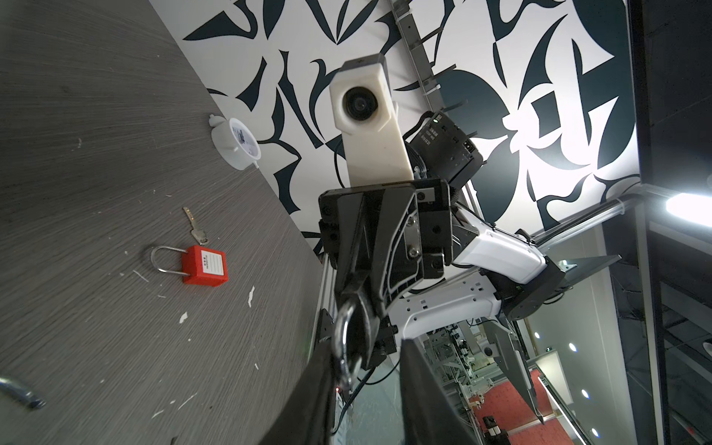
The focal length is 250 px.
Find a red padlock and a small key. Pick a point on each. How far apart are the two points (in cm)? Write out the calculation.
Red padlock: at (204, 261), depth ≈ 29.3 cm
Small key: at (198, 234), depth ≈ 33.2 cm
Difference in the image plane ≈ 4.2 cm
Depth difference = 33.2 - 29.3 = 3.9 cm
Straight-line distance = sqrt(difference in the image plane^2 + depth difference^2) = sqrt(4.2^2 + 3.9^2) = 5.7 cm
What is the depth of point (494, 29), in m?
0.577
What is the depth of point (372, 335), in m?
0.112
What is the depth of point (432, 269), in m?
0.181
